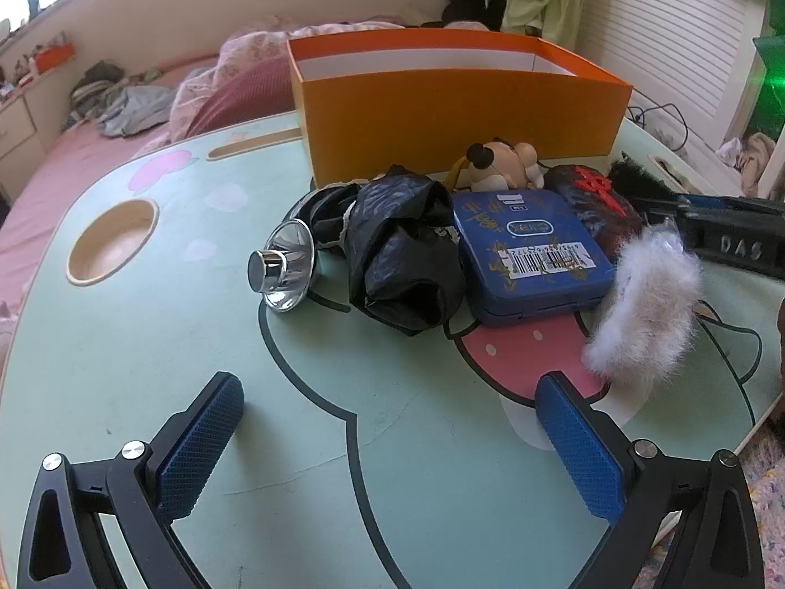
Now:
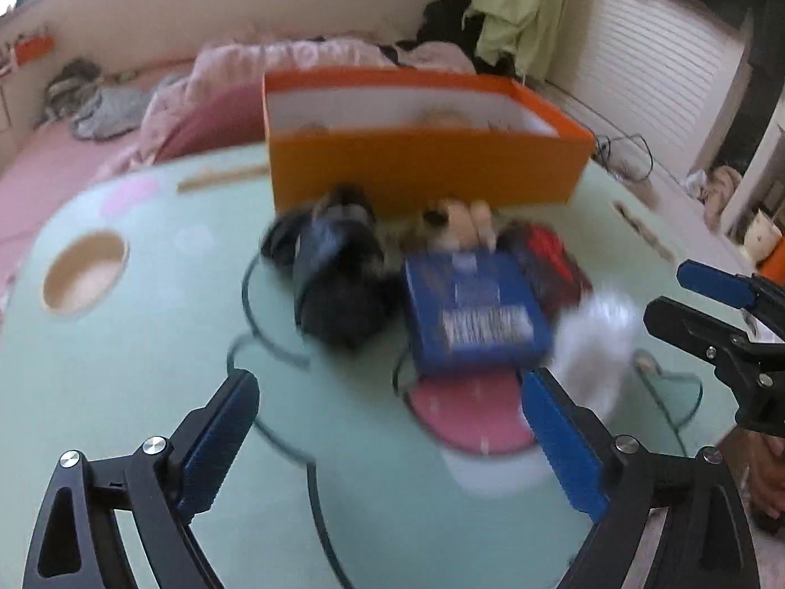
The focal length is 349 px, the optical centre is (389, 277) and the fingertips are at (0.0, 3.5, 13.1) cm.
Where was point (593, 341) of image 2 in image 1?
[659, 271]
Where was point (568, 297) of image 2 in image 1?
[628, 229]
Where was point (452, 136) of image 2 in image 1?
[491, 76]
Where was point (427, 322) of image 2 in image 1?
[484, 259]
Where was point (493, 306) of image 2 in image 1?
[550, 243]
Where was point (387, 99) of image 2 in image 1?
[419, 56]
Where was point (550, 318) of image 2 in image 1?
[609, 253]
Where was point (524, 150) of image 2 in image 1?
[564, 93]
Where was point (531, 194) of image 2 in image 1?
[571, 146]
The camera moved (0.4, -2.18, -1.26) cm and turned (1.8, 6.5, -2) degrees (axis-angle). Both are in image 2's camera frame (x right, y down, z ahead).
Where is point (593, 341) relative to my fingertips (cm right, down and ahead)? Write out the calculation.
Same point in image 1: (659, 271)
Lens distortion: too large to triangulate
Depth by eye ≈ 12.0 cm
Right of the camera ≈ 8.1 cm
Down from the camera ≈ 2.5 cm
From the fingertips = (right, down, depth) - fingertips = (8.1, 2.5, 12.0) - (0.0, 3.5, 13.1) = (8.1, -1.0, -1.1) cm
Between the fingers? no
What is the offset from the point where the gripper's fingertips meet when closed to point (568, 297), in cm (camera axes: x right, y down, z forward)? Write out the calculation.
Same point in image 1: (628, 229)
Lens distortion: too large to triangulate
Depth by eye ≈ 15.7 cm
Right of the camera ≈ 8.9 cm
Down from the camera ≈ 1.0 cm
From the fingertips = (right, down, depth) - fingertips = (8.9, 1.0, 15.7) - (0.0, 3.5, 13.1) = (8.9, -2.5, 2.6) cm
Between the fingers? no
